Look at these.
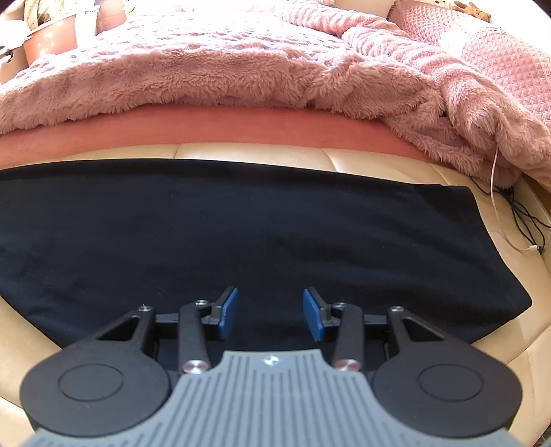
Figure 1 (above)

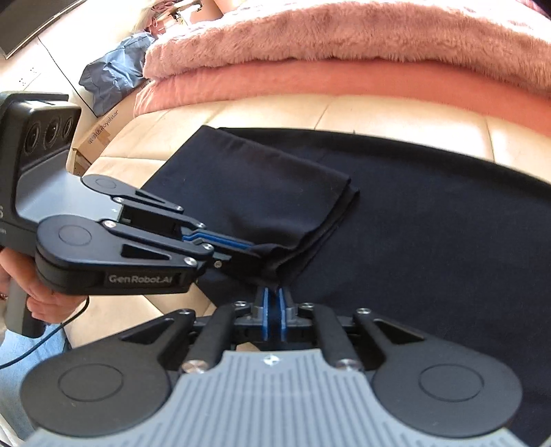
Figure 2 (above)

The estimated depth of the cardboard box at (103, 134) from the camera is 101.3 cm.
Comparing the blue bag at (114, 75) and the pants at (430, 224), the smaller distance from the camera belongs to the pants.
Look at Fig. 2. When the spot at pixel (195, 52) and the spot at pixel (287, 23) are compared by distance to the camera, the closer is the spot at pixel (287, 23).
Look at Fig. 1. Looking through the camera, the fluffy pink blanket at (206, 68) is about 31.1 cm away.
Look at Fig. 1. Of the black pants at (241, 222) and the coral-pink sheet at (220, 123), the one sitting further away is the coral-pink sheet.
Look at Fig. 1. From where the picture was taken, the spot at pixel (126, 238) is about 19.6 cm away.
